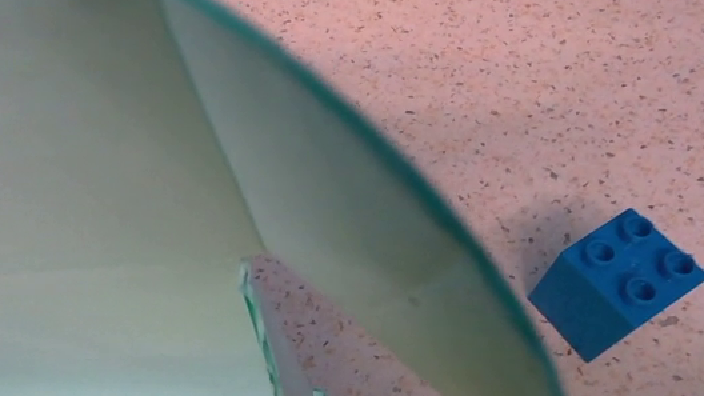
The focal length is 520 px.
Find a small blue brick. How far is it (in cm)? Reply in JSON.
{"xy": [624, 272], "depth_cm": 16.4}
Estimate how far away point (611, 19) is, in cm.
26.9
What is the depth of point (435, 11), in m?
0.28
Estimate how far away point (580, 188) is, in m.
0.22
